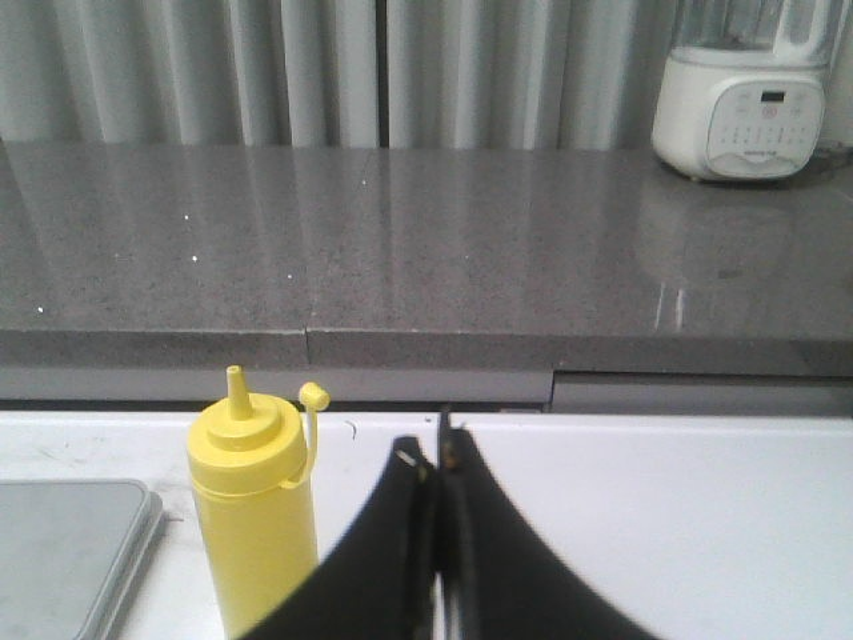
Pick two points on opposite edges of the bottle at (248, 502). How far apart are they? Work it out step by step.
Real size ≈ 6.3 cm
Edges: (194, 499), (312, 507)
Apparent size = √((312 - 194)² + (507 - 499)²) = 118 px
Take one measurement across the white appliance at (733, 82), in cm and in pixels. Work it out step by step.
Real size ≈ 22.0 cm
Edges: (665, 70), (823, 99)
Apparent size = √((823 - 665)² + (99 - 70)²) = 161 px
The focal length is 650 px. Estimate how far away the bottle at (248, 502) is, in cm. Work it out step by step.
Depth = focal length × real size / apparent size = 650 × 6.3 / 118 = 34.7 cm
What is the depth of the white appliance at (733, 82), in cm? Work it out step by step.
Depth = focal length × real size / apparent size = 650 × 22.0 / 161 = 88.8 cm
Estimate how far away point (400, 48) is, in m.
1.081
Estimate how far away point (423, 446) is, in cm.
10.6
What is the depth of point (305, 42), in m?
1.085
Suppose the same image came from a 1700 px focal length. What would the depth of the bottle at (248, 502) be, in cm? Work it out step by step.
Depth = focal length × real size / apparent size = 1700 × 6.3 / 118 = 90.8 cm
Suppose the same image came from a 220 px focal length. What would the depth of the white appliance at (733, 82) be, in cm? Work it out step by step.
Depth = focal length × real size / apparent size = 220 × 22.0 / 161 = 30.1 cm
